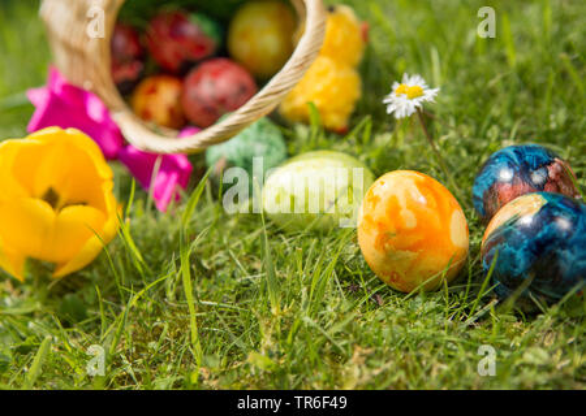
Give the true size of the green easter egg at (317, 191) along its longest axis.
Around 61 millimeters.
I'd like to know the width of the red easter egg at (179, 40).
Around 47 millimeters.
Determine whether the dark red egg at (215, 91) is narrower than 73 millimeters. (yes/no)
Yes.
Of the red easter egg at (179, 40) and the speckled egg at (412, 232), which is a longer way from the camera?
The red easter egg.
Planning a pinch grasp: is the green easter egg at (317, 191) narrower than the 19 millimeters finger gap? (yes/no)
No.
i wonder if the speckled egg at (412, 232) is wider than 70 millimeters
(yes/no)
No.
